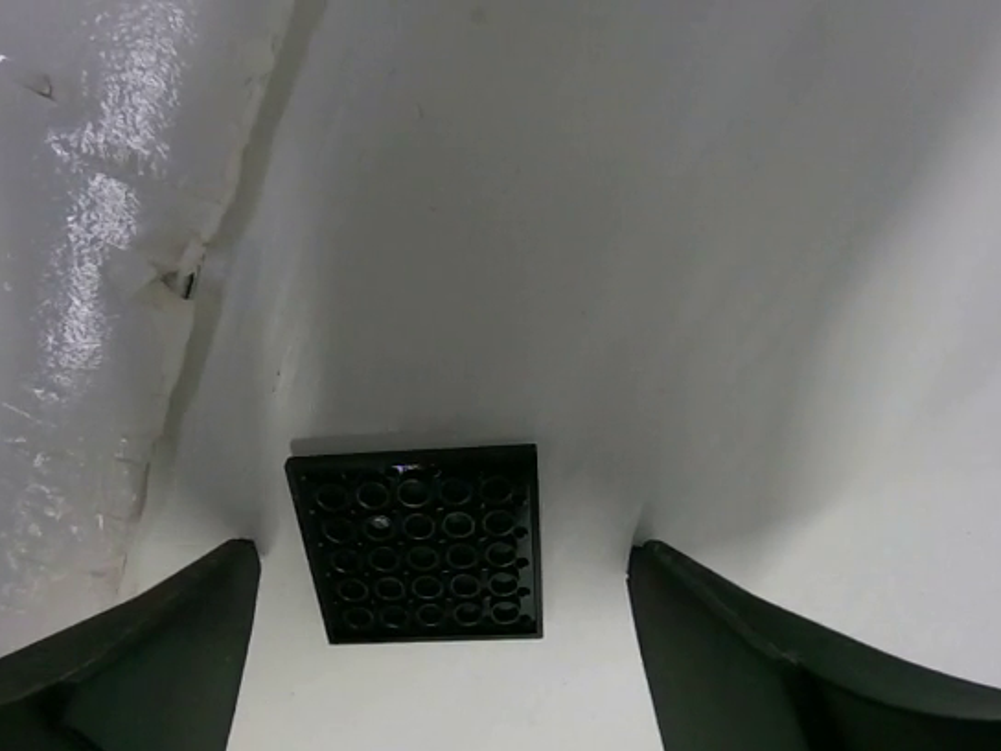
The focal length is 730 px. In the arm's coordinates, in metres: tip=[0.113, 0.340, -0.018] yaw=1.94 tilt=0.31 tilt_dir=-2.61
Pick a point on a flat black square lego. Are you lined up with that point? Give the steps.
Flat black square lego: at (416, 542)
Spot straight below the gripper: (441, 556)
Offset right in the image ≈ -0.005 m
Offset up in the image ≈ 0.005 m
Image right, in the arm's axes = (cos(yaw), sin(yaw)) = (cos(1.94), sin(1.94)) = (-0.361, 0.933)
Image up, in the arm's axes = (-sin(yaw), cos(yaw)) = (-0.933, -0.361)
Move = offset right · image right + offset up · image up = -0.005 · (-0.361, 0.933) + 0.005 · (-0.933, -0.361) = (-0.003, -0.006) m
Goal = tip + move = (0.113, 0.340) + (-0.003, -0.006) = (0.110, 0.334) m
Distance to move = √((-0.003)² + (-0.006)²) = 0.007 m
Lined up (within 0.02 m)? 0.007 < 0.02, so yes
